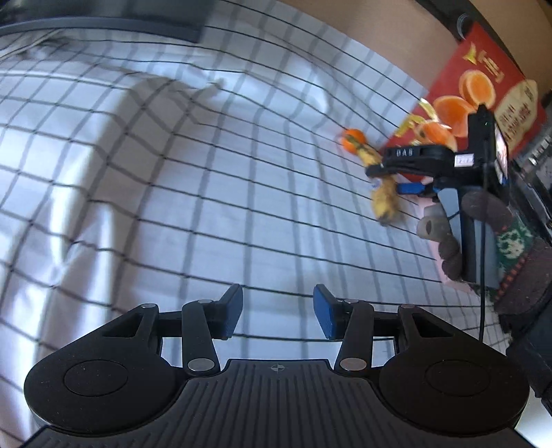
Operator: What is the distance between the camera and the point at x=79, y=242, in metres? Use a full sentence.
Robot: The point at x=79, y=242 appears at a camera distance of 0.144 metres.
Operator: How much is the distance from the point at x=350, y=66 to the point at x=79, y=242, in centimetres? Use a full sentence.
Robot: The segment joining the point at x=350, y=66 and the point at x=79, y=242 has a length of 46.1 centimetres.
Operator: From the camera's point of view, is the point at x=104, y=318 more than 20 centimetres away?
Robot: no
